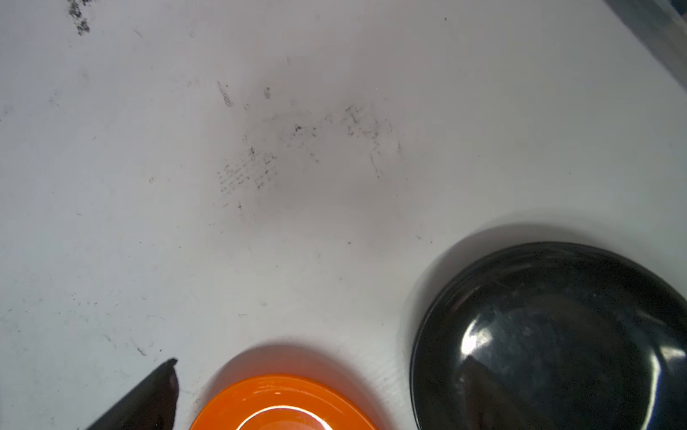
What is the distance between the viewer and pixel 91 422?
0.687 feet

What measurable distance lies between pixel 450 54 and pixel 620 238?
0.141 meters

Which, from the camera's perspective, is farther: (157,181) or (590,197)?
(157,181)

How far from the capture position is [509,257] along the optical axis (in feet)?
0.564

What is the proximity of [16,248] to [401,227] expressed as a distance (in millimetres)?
316

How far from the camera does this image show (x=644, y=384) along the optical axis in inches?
6.63

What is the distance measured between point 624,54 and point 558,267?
4.85 inches

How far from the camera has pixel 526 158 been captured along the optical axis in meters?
0.183

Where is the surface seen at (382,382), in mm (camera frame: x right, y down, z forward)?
(24, 101, 188)

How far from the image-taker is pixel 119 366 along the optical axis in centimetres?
20.8

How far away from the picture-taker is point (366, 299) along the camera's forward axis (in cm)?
19.0

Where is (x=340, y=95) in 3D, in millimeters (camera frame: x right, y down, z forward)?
(-3, -76, 196)

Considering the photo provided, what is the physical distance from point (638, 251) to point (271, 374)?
0.742ft

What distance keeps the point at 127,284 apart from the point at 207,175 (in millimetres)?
102

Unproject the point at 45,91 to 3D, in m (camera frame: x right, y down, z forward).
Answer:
(-0.253, -0.098, 0.223)

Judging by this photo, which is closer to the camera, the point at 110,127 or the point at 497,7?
the point at 497,7

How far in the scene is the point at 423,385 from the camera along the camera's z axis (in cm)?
17.6

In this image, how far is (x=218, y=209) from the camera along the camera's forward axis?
203mm

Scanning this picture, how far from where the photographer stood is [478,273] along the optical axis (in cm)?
17.5

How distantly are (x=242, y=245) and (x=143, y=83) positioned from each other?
0.478 ft

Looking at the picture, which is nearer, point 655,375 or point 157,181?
point 655,375
